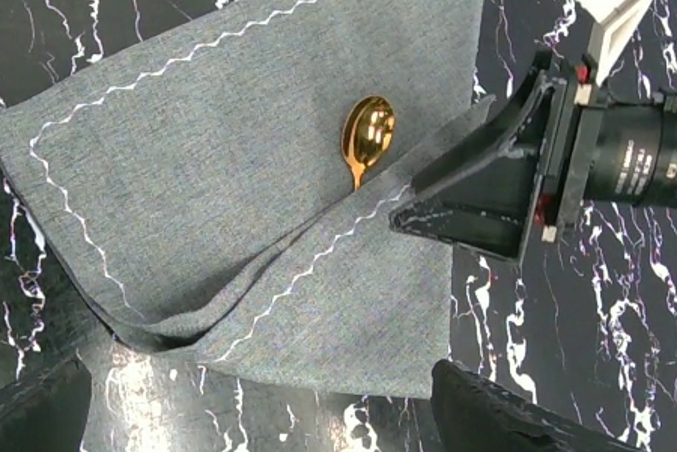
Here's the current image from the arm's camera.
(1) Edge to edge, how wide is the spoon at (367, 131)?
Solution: 3.4 cm.
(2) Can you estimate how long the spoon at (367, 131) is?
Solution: 5.1 cm.
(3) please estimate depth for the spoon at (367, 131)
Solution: 42.0 cm.
